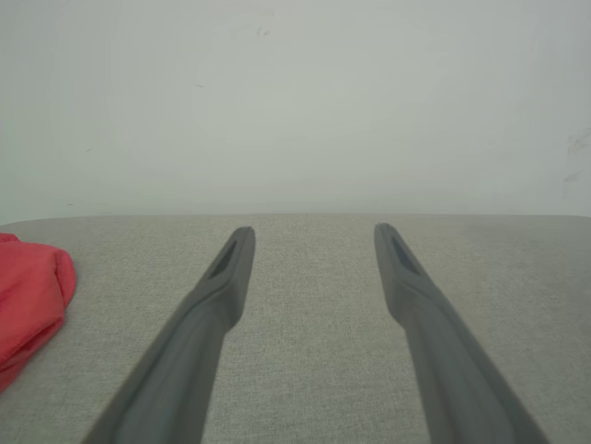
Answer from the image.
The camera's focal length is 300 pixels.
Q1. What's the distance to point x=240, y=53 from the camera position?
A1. Roughly 19.8 inches.

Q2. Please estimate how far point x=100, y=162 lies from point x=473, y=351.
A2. Best guess: 26.4 inches.

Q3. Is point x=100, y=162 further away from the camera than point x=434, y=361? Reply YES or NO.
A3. YES

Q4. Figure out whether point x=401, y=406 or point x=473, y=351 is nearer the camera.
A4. It looks like point x=473, y=351 is nearer.

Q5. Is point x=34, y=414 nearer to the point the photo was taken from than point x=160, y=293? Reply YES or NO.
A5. YES

